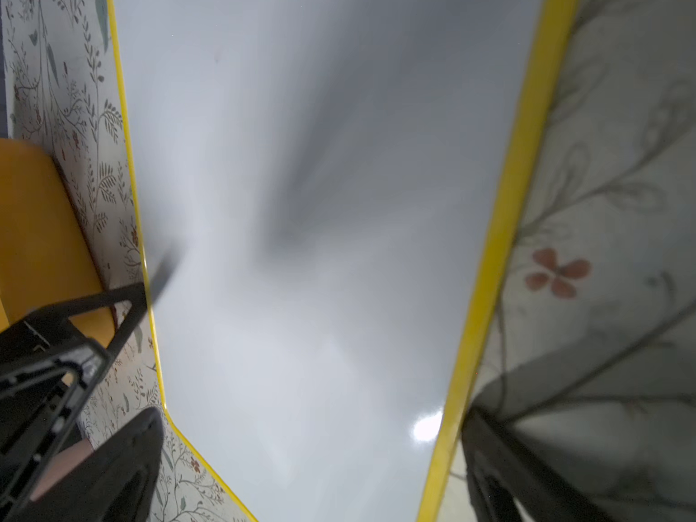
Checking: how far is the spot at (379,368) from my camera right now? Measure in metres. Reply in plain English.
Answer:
I'd estimate 0.115 m.
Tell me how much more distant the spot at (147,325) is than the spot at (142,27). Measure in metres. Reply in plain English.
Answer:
0.090 m farther.
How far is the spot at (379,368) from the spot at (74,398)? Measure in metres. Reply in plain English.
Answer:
I'd say 0.140 m.
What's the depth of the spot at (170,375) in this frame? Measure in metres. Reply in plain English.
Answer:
Roughly 0.231 m.
